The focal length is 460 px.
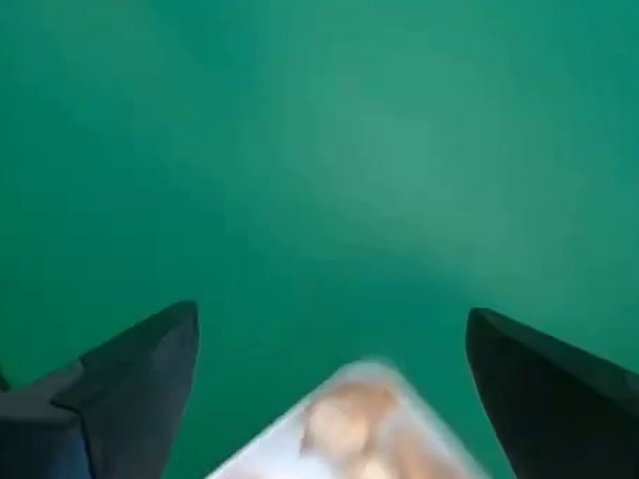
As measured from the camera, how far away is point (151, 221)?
32.8 centimetres

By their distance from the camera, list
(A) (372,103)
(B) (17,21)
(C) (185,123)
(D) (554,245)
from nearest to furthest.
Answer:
(D) (554,245) < (A) (372,103) < (C) (185,123) < (B) (17,21)

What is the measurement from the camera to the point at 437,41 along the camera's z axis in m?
0.299

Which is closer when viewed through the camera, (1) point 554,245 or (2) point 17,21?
(1) point 554,245

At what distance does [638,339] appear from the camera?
26.7cm

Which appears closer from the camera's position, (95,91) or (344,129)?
(344,129)

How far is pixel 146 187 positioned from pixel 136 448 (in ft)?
0.940

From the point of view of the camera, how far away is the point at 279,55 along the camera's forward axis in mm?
318

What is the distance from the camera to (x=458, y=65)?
0.295 m

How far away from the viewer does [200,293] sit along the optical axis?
0.318m

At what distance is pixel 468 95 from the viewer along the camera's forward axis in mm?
293

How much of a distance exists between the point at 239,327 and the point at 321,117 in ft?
0.499

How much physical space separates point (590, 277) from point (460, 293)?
0.073 meters

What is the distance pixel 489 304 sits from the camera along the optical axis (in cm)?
28.3

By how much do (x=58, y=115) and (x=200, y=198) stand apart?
141mm

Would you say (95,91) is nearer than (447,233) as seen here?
No

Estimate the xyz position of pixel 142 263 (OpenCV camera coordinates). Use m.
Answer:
(-0.129, 0.018, 0.328)

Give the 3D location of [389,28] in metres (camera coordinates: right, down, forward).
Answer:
(0.046, -0.138, 0.305)

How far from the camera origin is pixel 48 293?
0.341 metres

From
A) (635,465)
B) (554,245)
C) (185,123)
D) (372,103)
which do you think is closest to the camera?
(635,465)

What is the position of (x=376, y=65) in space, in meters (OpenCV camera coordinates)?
(0.037, -0.114, 0.305)

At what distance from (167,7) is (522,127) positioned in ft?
0.866

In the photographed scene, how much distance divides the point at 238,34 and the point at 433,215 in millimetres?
187
